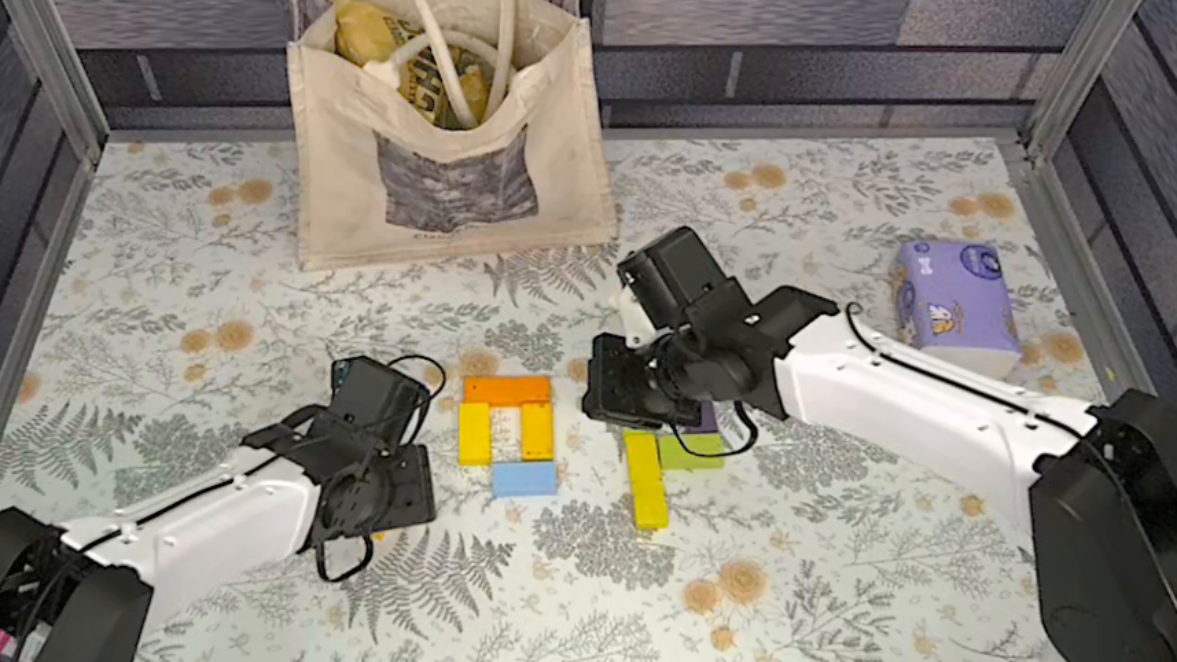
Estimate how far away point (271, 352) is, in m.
1.036
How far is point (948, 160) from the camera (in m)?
1.220
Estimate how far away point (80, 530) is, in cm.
49.8
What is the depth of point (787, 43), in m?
1.183
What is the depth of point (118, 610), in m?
0.450
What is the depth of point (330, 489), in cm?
65.6
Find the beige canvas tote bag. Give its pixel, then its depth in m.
(447, 84), 0.974 m
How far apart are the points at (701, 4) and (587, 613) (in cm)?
66.5
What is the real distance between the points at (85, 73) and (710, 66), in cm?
75.5
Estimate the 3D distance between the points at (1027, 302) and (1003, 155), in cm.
22.5
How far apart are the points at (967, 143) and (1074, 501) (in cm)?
85.9
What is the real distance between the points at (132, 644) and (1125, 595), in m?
0.464
